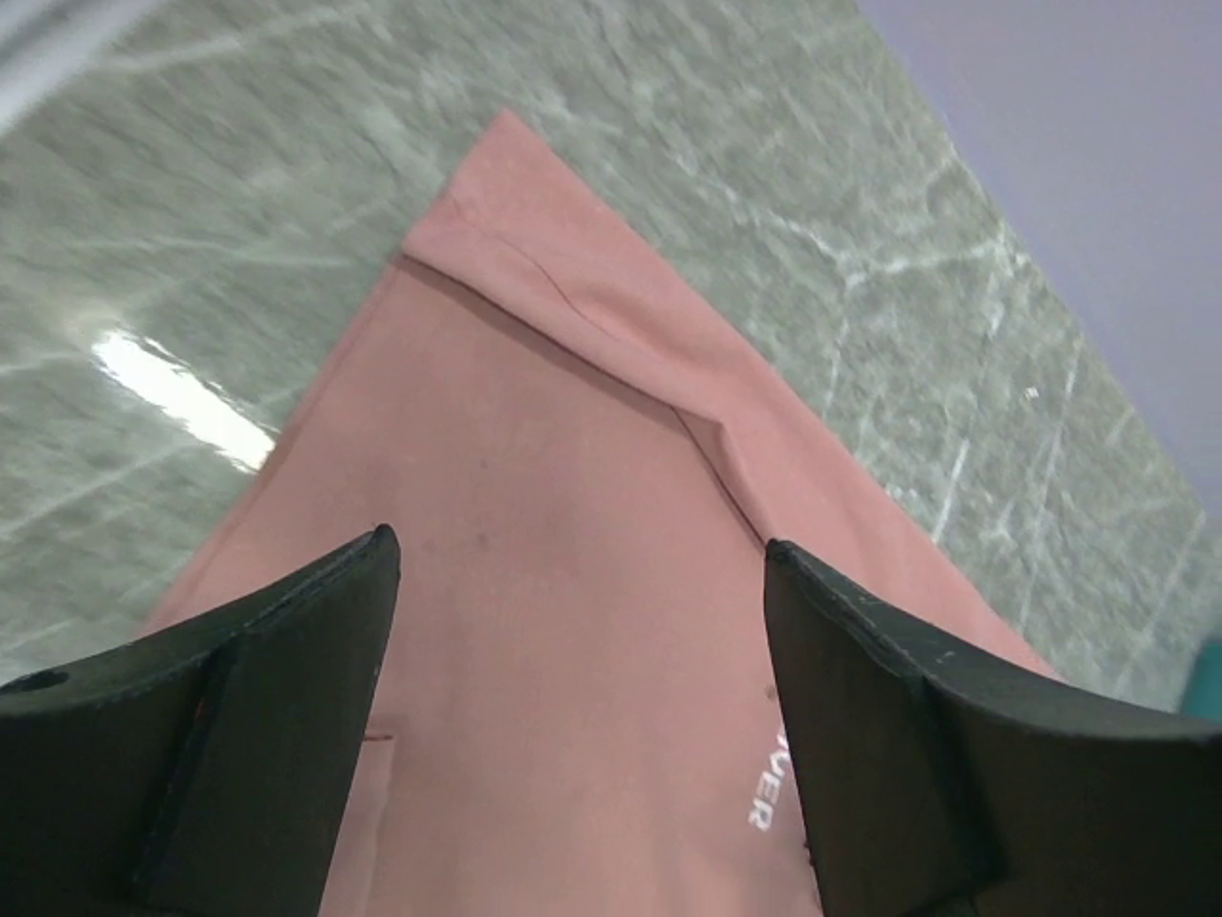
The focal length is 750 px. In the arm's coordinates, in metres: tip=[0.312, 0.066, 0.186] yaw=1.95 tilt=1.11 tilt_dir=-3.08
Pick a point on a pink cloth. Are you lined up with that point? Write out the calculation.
Pink cloth: at (583, 457)
Going straight down, the gripper lands at: (367, 556)
Offset right in the image ~ 0.095 m
Offset up in the image ~ 0.046 m
Image right, in the arm's axes = (cos(yaw), sin(yaw)) = (cos(1.95), sin(1.95)) = (-0.370, 0.929)
Image up, in the arm's axes = (-sin(yaw), cos(yaw)) = (-0.929, -0.370)
Move = offset right * image right + offset up * image up = 0.095 * (-0.370, 0.929) + 0.046 * (-0.929, -0.370) = (-0.078, 0.071) m
Target = tip + move = (0.312, 0.066) + (-0.078, 0.071) = (0.234, 0.137) m
Distance to move = sqrt((-0.078)**2 + 0.071**2) = 0.105 m
Lined up (within 0.02 m)? 0.105 >= 0.02, so no
